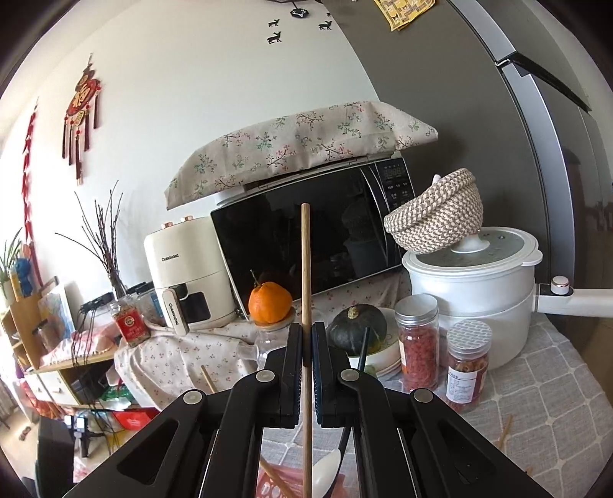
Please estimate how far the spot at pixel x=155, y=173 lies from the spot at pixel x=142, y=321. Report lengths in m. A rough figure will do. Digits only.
0.55
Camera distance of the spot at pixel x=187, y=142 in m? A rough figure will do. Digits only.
0.71
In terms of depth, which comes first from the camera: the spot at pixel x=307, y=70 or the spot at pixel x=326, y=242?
spot at pixel x=326, y=242
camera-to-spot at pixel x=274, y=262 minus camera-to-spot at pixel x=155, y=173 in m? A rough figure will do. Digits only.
-0.22
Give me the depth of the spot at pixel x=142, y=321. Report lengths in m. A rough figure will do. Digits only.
0.58
